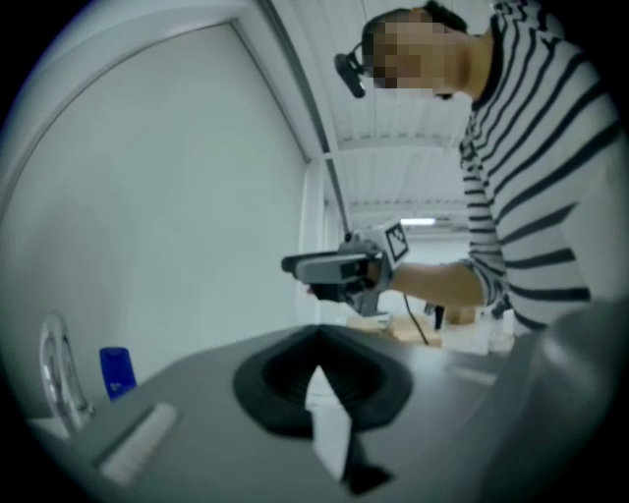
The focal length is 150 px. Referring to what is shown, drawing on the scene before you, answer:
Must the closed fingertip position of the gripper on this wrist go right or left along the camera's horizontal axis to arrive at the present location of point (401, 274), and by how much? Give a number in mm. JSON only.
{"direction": "right", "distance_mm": 138}

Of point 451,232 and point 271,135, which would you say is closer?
point 271,135

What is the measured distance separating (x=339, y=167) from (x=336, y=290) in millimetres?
1861

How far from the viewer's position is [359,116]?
1.198m

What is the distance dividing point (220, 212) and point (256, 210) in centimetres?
23.1

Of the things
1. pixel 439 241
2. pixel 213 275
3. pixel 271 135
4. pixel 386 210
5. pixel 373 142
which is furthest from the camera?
pixel 439 241

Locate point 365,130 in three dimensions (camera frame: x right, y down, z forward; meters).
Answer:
(0.562, -1.348, 1.348)

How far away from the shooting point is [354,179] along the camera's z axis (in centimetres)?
209.6

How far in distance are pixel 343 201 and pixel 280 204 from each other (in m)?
1.671

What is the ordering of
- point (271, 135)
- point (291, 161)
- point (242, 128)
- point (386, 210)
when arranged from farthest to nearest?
1. point (386, 210)
2. point (291, 161)
3. point (271, 135)
4. point (242, 128)

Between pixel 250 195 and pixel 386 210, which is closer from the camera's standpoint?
pixel 250 195

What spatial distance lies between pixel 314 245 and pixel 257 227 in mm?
599

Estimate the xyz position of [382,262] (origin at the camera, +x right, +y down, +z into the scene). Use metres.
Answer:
(0.092, 0.017, 0.190)

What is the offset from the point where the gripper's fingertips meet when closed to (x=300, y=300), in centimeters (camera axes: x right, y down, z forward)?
(-12.9, 36.1, 108.0)

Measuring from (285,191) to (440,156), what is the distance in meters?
2.074

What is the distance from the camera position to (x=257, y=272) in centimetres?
74.8

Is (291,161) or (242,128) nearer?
(242,128)

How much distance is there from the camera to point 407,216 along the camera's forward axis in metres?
2.646

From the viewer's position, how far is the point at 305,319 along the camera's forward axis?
1.149m

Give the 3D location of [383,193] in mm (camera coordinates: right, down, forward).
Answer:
(1189, -991, 2337)

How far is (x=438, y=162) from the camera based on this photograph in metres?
1.511

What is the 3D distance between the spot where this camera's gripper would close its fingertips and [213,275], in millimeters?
544

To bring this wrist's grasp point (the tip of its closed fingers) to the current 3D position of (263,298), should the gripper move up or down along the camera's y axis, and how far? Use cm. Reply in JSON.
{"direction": "down", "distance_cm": 21.4}

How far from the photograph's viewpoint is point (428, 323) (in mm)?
1624

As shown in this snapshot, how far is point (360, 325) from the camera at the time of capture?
5.780 ft

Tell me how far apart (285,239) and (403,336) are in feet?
5.651

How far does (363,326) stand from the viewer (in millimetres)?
1713
